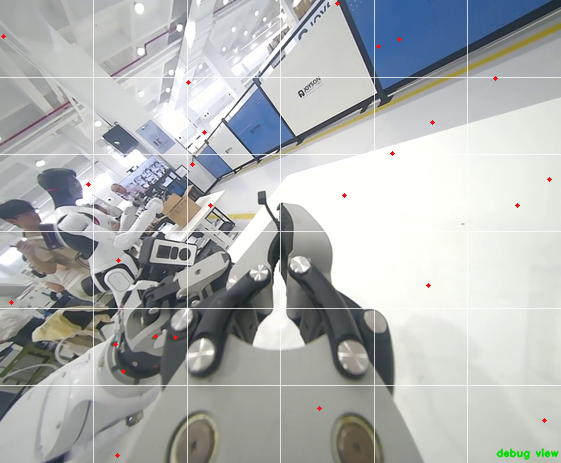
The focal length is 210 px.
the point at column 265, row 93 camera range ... 9 feet
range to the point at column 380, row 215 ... 1 foot
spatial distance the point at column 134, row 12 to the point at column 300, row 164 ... 12 feet
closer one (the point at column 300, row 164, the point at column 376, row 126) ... the point at column 376, row 126
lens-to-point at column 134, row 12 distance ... 10 feet
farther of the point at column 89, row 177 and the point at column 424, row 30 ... the point at column 89, row 177
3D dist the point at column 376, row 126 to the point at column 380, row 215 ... 6 feet
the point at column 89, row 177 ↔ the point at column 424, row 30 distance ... 19 feet
